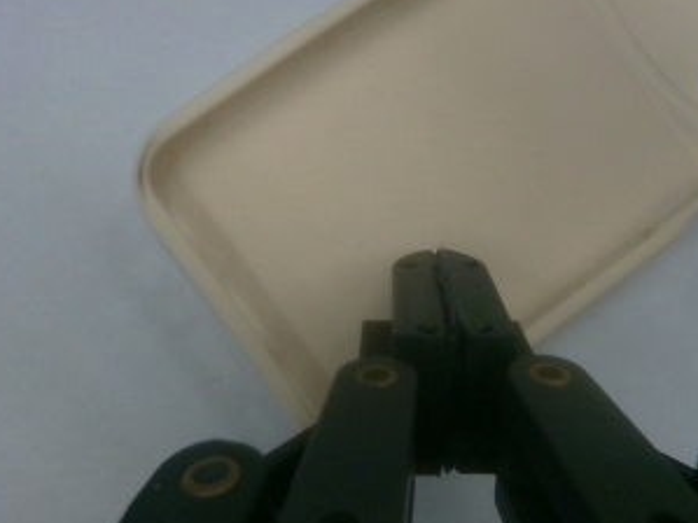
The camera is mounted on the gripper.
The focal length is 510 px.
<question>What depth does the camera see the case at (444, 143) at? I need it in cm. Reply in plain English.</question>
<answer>The z-distance from the camera to the case at (444, 143) is 10.6 centimetres.</answer>
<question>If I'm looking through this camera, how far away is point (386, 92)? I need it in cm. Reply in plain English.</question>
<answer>Point (386, 92) appears at a camera distance of 11.8 centimetres.</answer>
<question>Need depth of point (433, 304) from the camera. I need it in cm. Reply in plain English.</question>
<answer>Point (433, 304) is at a depth of 8.1 centimetres.</answer>
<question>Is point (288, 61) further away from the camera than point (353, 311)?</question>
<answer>yep</answer>
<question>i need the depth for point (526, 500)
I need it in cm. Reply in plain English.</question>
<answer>Point (526, 500) is at a depth of 6.4 centimetres.</answer>
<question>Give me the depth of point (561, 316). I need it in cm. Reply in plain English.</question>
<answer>Point (561, 316) appears at a camera distance of 10.5 centimetres.</answer>
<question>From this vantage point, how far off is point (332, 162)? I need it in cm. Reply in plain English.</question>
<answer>The distance between the lens and point (332, 162) is 11.8 centimetres.</answer>
